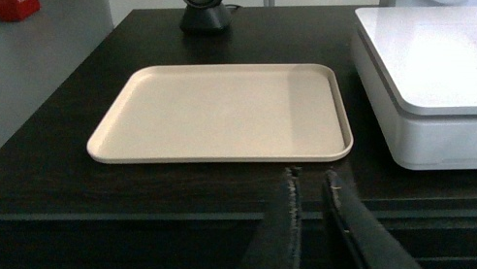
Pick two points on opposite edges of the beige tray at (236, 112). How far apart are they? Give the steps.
Real size ≈ 30.1 cm
Edge pixels: (105, 114), (344, 111)
Size in the image = sqrt((344 - 105)^2 + (114 - 111)^2) = 239 px
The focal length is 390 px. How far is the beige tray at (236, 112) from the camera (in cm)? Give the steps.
Depth = focal length * real size / size in the image = 390 * 30.1 / 239 = 49.1 cm
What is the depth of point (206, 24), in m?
0.737
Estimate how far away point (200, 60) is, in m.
0.652
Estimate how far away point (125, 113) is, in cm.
51.5
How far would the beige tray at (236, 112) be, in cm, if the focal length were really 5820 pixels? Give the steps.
Depth = focal length * real size / size in the image = 5820 * 30.1 / 239 = 733.0 cm
